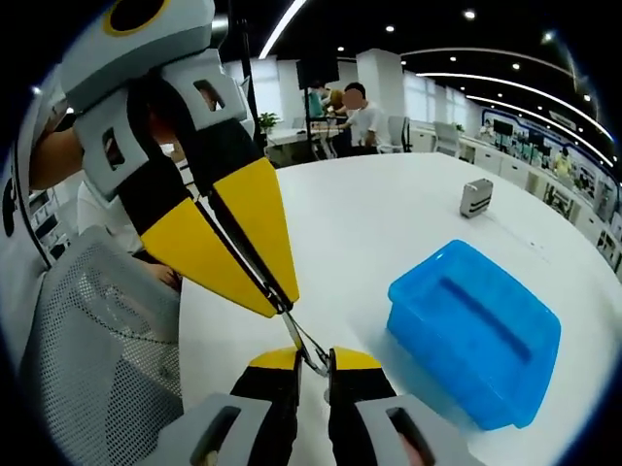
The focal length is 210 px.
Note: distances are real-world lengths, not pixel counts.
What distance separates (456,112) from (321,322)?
6.08 metres

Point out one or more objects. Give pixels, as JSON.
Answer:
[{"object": "tweezers", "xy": [302, 330]}]

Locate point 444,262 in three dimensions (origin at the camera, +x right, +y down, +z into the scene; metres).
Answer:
(0.136, 0.017, 0.183)

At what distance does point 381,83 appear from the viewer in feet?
8.86

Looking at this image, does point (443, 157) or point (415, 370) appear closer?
point (415, 370)

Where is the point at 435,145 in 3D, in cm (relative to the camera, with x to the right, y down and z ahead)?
(168.4, -140.5, 222.7)

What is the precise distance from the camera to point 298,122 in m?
3.00

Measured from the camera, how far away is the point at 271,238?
0.203ft

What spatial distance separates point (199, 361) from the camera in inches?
6.05

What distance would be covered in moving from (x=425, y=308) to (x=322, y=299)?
11.0 centimetres

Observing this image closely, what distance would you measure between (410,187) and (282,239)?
1.574ft

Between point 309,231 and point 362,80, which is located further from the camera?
point 362,80

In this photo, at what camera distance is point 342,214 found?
0.36 m

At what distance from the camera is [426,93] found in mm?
3337

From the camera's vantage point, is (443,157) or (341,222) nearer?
(341,222)

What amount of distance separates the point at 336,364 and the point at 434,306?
156 millimetres

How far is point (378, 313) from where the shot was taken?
0.19m

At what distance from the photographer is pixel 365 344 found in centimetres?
16.6
